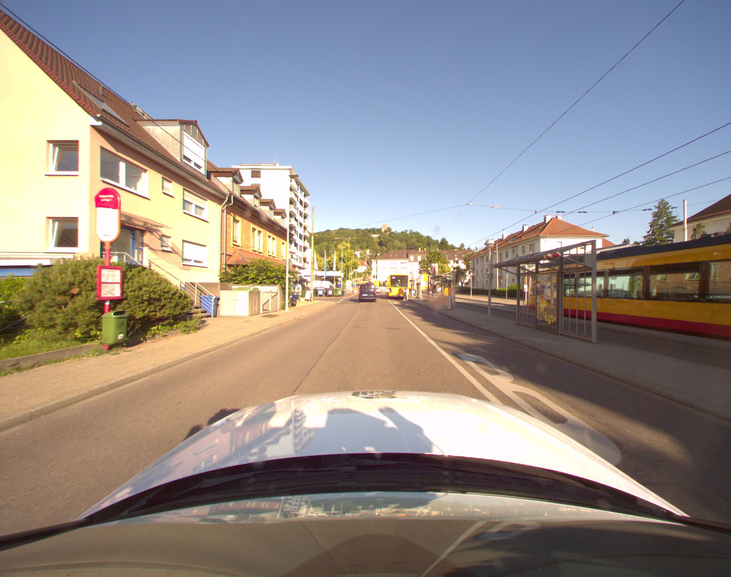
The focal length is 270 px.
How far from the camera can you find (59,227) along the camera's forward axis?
10.3 meters

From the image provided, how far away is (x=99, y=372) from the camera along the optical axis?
4.95m

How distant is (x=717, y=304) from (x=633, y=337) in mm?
2313

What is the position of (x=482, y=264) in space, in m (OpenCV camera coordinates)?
(29.27, -5.84, 71.54)

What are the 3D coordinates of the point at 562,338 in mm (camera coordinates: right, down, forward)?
(5589, 1484, 7976)

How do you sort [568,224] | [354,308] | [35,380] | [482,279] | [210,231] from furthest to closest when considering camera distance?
1. [482,279]
2. [568,224]
3. [354,308]
4. [210,231]
5. [35,380]

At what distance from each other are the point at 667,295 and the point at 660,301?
11.4 inches

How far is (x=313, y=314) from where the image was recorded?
58.3ft

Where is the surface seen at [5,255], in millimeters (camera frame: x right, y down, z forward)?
(-13379, -1146, 10022)

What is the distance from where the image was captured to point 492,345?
24.6ft

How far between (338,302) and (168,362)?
82.6 ft

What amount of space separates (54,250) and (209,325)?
6.31m

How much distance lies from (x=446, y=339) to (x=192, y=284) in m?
11.9

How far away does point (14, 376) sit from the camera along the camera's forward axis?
4508 millimetres

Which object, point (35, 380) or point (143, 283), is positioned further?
point (143, 283)

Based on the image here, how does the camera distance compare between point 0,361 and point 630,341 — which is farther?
point 630,341

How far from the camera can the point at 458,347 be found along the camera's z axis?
7.27 meters

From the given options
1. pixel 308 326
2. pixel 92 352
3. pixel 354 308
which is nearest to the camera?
pixel 92 352

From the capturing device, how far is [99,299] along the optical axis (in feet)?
19.4

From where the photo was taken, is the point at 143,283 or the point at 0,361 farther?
the point at 143,283

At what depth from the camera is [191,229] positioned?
1539 cm

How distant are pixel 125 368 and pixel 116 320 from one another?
1.52 m

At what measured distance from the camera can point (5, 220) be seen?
393 inches
